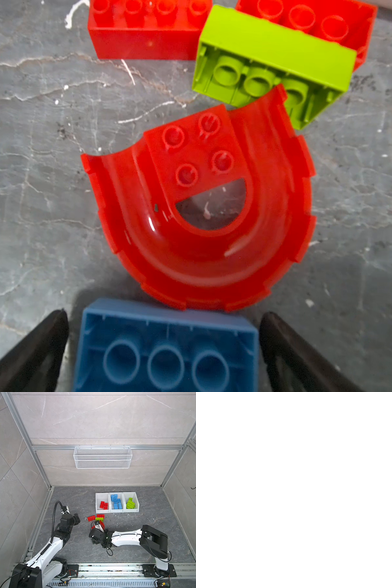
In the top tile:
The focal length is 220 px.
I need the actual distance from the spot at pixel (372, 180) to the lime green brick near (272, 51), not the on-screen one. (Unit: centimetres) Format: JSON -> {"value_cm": 8.2}
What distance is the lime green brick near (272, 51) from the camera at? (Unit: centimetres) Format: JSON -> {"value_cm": 9.8}
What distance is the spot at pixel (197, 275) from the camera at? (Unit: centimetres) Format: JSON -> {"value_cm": 9.7}
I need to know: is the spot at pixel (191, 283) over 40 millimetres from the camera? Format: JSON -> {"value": true}
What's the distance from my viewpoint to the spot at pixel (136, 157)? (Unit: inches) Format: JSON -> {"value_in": 3.8}
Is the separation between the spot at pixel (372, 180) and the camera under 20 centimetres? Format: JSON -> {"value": true}
